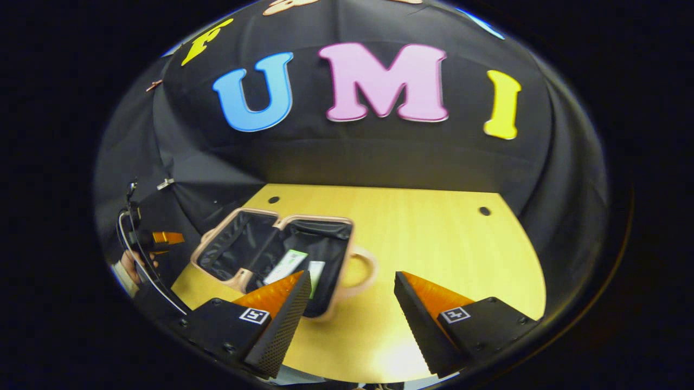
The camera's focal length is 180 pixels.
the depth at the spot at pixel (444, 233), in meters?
0.457m

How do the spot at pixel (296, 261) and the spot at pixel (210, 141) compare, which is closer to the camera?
the spot at pixel (296, 261)

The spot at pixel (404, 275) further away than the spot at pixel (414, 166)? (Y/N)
N

